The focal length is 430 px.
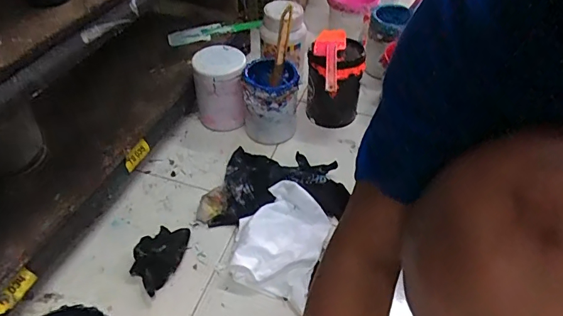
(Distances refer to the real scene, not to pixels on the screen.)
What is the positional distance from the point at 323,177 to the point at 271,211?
109 millimetres

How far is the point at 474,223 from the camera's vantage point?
0.687 feet

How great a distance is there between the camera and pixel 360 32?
1.07 m

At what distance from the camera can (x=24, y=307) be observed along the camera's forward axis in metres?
0.60

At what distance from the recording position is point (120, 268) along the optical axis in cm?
65.1

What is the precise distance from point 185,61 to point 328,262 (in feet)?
2.00

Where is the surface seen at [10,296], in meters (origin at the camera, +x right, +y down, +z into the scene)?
(-0.343, 0.175, 0.542)

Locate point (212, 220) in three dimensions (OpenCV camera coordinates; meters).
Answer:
(-0.114, 0.102, 0.702)

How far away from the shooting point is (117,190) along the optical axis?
2.328 ft

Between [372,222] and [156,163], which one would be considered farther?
[156,163]

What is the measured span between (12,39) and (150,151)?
33.1 cm

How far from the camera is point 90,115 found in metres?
0.75

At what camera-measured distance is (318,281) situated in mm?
420

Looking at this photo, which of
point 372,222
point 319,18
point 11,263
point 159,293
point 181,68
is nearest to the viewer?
point 372,222

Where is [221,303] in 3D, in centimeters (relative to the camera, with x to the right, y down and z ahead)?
(-8.6, 20.9, 61.4)

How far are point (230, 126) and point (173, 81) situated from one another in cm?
15.4

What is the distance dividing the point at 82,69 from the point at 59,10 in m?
0.09

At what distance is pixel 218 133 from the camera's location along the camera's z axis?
86.4cm

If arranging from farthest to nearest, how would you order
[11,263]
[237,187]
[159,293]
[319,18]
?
1. [319,18]
2. [237,187]
3. [159,293]
4. [11,263]

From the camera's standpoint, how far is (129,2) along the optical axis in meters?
0.59

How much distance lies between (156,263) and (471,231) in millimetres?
510

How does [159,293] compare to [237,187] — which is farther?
[237,187]

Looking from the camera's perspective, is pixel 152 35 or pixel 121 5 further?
pixel 152 35
